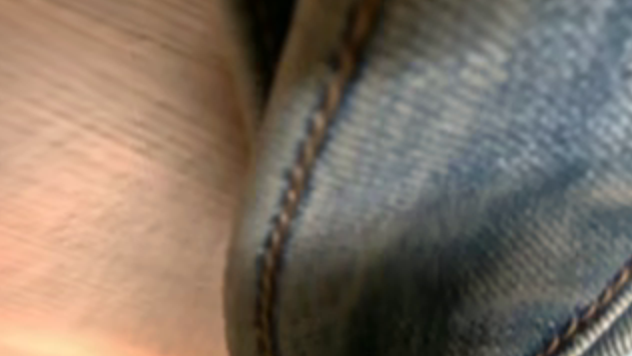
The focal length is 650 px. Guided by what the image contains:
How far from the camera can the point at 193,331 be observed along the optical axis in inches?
8.34

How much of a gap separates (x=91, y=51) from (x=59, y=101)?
0.02 m

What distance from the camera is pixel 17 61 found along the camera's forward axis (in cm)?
15.7

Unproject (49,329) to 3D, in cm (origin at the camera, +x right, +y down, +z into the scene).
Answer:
(-8.0, 4.5, 20.5)

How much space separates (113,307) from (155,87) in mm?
76

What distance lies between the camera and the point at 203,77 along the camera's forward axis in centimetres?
16.3

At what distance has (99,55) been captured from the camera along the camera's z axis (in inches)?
6.22

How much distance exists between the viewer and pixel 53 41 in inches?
6.12

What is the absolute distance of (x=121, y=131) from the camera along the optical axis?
0.557 feet

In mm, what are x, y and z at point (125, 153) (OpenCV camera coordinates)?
(-48, -7, 173)

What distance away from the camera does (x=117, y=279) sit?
0.20 metres

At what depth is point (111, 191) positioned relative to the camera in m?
0.18

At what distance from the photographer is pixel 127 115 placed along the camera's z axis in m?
0.17

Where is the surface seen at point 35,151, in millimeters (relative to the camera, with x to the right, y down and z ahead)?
(-70, -7, 171)
